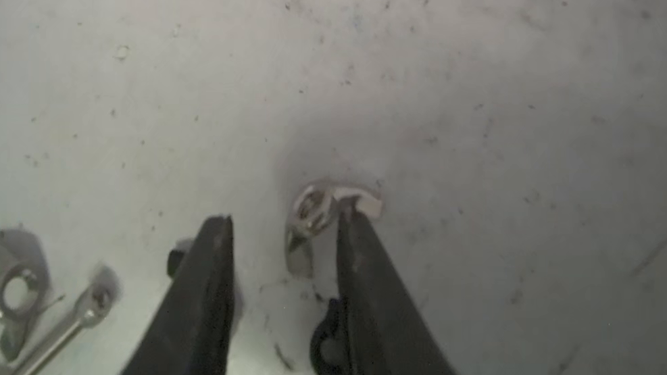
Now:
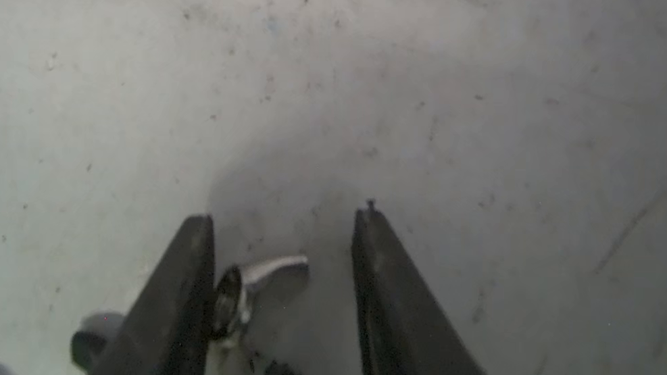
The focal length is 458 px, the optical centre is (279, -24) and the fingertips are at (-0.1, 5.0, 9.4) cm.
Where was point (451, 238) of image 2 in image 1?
[497, 225]
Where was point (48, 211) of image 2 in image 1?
[160, 149]
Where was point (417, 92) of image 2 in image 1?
[477, 95]
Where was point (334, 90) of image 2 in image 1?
[405, 84]
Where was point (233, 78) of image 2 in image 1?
[320, 62]
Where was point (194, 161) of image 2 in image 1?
[281, 125]
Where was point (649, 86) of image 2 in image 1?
out of view
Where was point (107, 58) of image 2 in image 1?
[220, 33]
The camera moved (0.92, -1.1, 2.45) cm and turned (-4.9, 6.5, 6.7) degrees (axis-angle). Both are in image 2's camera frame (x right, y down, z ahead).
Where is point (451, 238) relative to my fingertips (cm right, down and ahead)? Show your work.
Match in image 1: (497, 225)
Lens distortion: small
Corrected for the turn = (497, 225) rotated by (4.9, -6.5, -6.7) degrees = (452, 145)
Shift in y = 145 - 238 = -93 px
Pixels from centre = 145 - (-24) = 169 px
Depth = (focal length * move down - pixels from centre * move ahead) / shift = (458 * (-1.1) - 169 * 2.45) / (-93) = (-503.8 - 414.05) / (-93) = -917.85 / (-93) = 9.9 cm
Right of the camera ~ 3.7 cm
Down from the camera ~ 5.3 cm
Offset = (right, down, depth) - fingertips = (3.7, 5.3, 9.9) - (-0.1, 5.0, 9.4) = (3.8, 0.3, 0.5) cm
Between the fingers? maybe
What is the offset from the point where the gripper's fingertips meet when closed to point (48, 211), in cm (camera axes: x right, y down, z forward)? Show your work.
Match in image 1: (160, 149)
Lens distortion: small
Corrected for the turn = (160, 149) rotated by (4.9, -6.5, -6.7) degrees = (126, 126)
Shift in y = 126 - 211 = -85 px
Pixels from centre = 126 - (-24) = 150 px
Depth = (focal length * move down - pixels from centre * move ahead) / shift = (458 * (-1.1) - 150 * 2.45) / (-85) = (-503.8 - 367.5) / (-85) = -871.3 / (-85) = 10.3 cm
Right of the camera ~ -5.2 cm
Down from the camera ~ 5.0 cm
Offset = (right, down, depth) - fingertips = (-5.2, 5.0, 10.3) - (-0.1, 5.0, 9.4) = (-5.1, 0.0, 0.9) cm
Between the fingers? no
